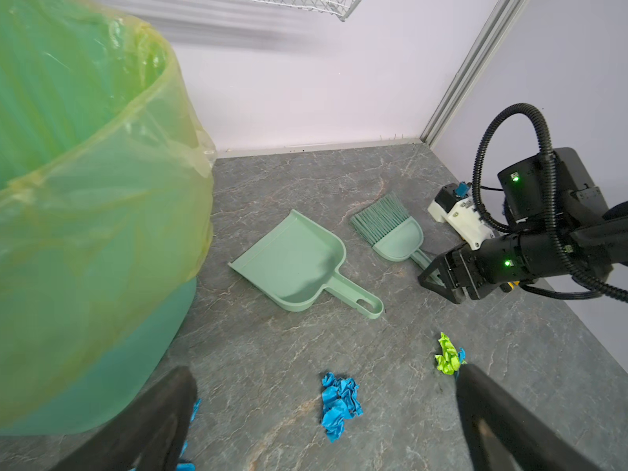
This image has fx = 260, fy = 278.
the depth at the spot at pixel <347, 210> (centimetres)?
Roughly 50.2 centimetres

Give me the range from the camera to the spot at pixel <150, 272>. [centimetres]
Roughly 16.8 centimetres

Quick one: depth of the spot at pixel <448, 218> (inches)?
Roughly 15.0 inches

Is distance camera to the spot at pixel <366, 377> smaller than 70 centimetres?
Yes

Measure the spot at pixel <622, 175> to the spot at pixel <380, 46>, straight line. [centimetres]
Roughly 48.2 centimetres

